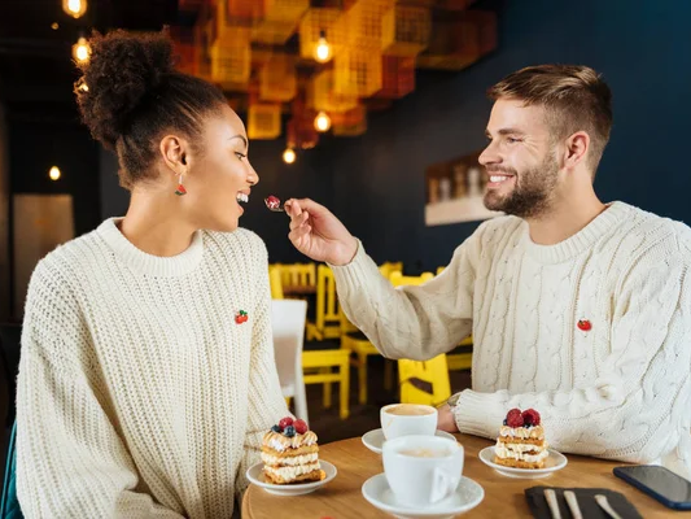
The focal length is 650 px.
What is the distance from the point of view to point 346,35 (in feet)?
18.4

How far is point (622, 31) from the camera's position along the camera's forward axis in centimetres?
445

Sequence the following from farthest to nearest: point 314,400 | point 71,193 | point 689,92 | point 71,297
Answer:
point 71,193 > point 314,400 > point 689,92 > point 71,297

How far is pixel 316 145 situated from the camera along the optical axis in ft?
35.0

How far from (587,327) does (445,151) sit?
591cm

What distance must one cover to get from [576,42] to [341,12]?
74.9 inches

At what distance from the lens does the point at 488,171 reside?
1644mm

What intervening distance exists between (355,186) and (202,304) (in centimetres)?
867

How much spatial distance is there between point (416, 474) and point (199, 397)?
642 millimetres

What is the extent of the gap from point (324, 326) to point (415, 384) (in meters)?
3.18

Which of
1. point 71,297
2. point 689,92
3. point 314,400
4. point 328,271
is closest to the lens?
point 71,297

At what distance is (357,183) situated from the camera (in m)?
9.91

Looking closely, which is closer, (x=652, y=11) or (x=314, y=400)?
(x=652, y=11)

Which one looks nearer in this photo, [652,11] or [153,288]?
[153,288]

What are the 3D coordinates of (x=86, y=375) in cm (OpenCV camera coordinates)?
(-49, 22, 123)

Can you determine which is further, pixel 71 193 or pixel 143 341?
pixel 71 193

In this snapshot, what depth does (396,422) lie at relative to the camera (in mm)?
1079

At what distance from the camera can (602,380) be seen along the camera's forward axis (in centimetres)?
130

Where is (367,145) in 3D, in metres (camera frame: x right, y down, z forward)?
(0.32, -1.65, 9.50)

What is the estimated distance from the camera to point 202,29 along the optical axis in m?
6.40

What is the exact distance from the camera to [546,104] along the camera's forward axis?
5.12 feet

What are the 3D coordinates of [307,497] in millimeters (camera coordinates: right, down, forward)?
(-58, 364, 998)

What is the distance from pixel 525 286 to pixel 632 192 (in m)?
3.20
